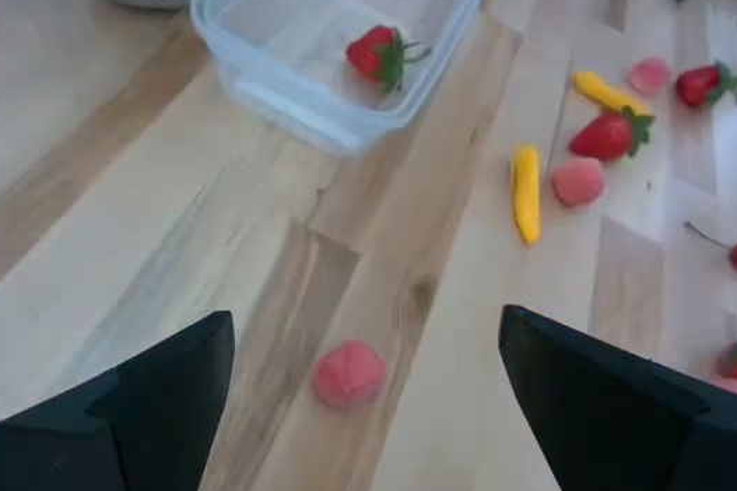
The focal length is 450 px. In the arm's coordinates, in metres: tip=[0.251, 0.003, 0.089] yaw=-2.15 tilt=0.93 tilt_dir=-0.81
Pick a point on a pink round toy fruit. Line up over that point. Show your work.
Pink round toy fruit: at (351, 369)
Spot straight below the gripper: (281, 411)
Offset right in the picture ≈ 0.024 m
Offset up in the picture ≈ 0.013 m
Picture right, in the arm's axes = (cos(yaw), sin(yaw)) = (cos(-2.15), sin(-2.15)) = (-0.547, -0.837)
Picture up, in the arm's axes = (-sin(yaw), cos(yaw)) = (0.837, -0.547)
Move = offset right * picture right + offset up * picture up = 0.024 * (-0.547, -0.837) + 0.013 * (0.837, -0.547) = (-0.002, -0.027) m
Target = tip + move = (0.251, 0.003) + (-0.002, -0.027) = (0.249, -0.024) m
Length of the move = sqrt((-0.002)^2 + (-0.027)^2) = 0.027 m
Lined up before moving (within 0.02 m)? 0.027 >= 0.02, so no
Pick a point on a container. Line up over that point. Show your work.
Container: at (277, 35)
Spot straight below the gripper: (281, 411)
Offset right in the picture ≈ -0.016 m
Offset up in the picture ≈ 0.231 m
Picture right, in the arm's axes = (cos(yaw), sin(yaw)) = (cos(-2.15), sin(-2.15)) = (-0.547, -0.837)
Picture up, in the arm's axes = (-sin(yaw), cos(yaw)) = (0.837, -0.547)
Move = offset right * picture right + offset up * picture up = -0.016 * (-0.547, -0.837) + 0.231 * (0.837, -0.547) = (0.202, -0.113) m
Target = tip + move = (0.251, 0.003) + (0.202, -0.113) = (0.453, -0.110) m
Length of the move = sqrt(0.202^2 + (-0.113)^2) = 0.231 m
Lined up before moving (within 0.02 m)? 0.231 >= 0.02, so no
